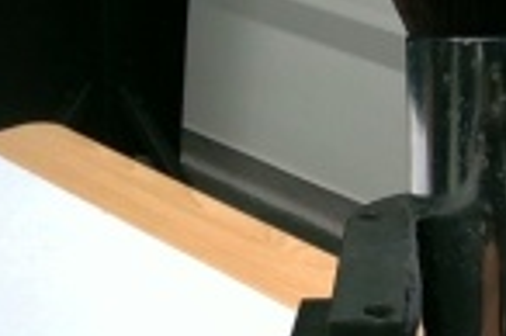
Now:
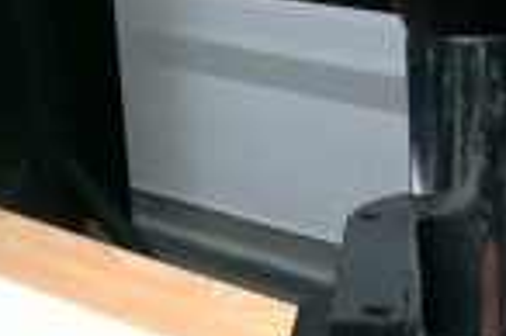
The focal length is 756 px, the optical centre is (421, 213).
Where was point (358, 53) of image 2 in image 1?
hidden
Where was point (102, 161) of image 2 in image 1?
[159, 97]
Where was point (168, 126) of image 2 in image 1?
[225, 71]
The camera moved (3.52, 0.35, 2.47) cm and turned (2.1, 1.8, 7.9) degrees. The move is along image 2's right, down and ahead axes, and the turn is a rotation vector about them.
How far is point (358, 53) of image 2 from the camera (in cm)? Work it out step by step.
Same point in image 1: hidden, so can't triangulate
Estimated depth ~ 151.0 cm
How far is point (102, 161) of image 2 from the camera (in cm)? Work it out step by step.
Same point in image 1: (159, 97)
Lens distortion: small
Without the rotation = (159, 97) rotated by (-2.1, -1.8, -7.9) degrees = (122, 163)
Parallax in x = 122 - 102 = 20 px
Pixels from centre = 122 - 421 = -299 px
Depth = (focal length * move right - pixels from centre * move ahead) / parallax = (756 * 3.52 - (-299) * 2.47) / 20 = (2661.12 - (-738.53)) / 20 = 3399.65 / 20 = 170.0 cm
